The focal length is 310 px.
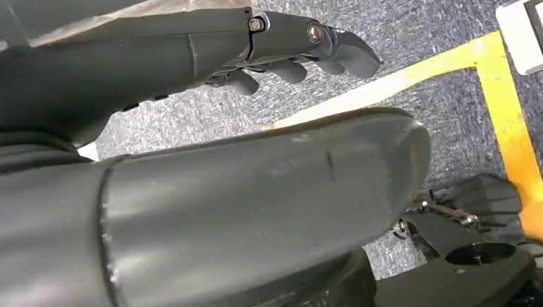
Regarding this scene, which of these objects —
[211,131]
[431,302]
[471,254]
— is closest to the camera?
[431,302]

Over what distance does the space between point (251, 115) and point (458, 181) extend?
0.549 metres

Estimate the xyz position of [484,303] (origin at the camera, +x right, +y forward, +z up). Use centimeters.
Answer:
(11.6, 15.9, -8.1)

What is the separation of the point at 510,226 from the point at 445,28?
390mm

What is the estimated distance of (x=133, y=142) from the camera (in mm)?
1283

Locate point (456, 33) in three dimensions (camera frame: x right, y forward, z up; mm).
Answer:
(344, 544, 222)

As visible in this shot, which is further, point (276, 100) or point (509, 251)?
point (276, 100)

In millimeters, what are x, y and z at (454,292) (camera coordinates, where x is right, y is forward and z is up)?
(109, 175, -83)

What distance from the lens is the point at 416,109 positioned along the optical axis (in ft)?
1.994

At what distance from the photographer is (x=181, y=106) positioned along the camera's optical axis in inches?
42.11

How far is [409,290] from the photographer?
191 millimetres

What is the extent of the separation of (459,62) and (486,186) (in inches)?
9.31

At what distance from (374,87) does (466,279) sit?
0.524 metres

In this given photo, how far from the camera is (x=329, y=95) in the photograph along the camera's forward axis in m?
0.725

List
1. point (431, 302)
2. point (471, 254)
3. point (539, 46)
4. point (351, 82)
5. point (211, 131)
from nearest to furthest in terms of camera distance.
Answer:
point (431, 302), point (471, 254), point (539, 46), point (351, 82), point (211, 131)

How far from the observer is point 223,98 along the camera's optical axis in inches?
37.19

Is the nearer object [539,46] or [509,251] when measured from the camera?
[509,251]

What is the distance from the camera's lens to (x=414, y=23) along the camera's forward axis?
58.4 cm

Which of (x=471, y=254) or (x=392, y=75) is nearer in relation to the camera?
(x=471, y=254)

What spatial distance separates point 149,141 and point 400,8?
0.986m

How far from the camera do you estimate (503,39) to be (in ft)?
1.648

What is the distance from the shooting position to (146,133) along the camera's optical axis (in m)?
1.222

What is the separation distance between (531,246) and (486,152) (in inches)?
7.29
